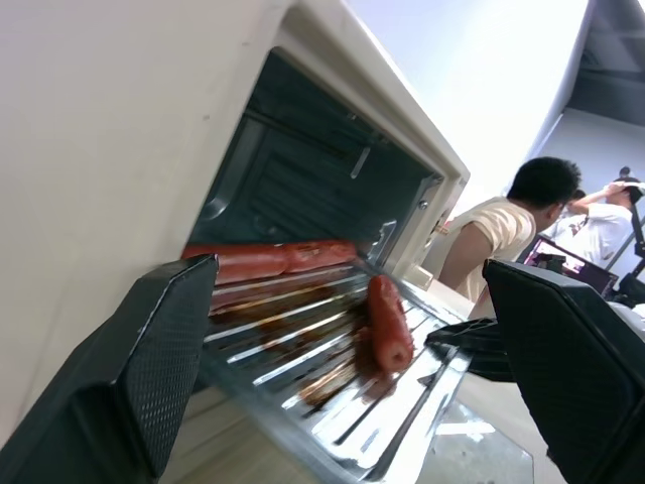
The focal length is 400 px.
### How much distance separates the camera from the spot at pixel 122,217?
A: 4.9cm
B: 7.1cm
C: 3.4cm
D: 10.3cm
D

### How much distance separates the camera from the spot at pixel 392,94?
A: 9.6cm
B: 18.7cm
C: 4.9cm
B

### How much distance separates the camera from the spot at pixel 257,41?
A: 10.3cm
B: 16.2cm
A

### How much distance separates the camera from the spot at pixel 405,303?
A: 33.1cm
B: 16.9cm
A

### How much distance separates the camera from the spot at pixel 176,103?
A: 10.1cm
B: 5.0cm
A

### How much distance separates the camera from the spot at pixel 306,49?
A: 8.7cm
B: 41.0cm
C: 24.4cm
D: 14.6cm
D

